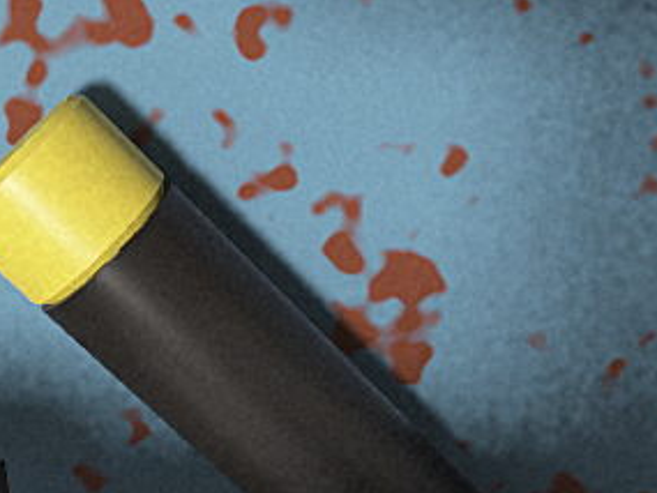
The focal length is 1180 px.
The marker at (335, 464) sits 12 cm from the camera.
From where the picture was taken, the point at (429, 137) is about 12 cm away.
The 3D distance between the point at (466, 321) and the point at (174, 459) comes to 4 cm.
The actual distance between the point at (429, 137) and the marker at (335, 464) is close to 4 cm.
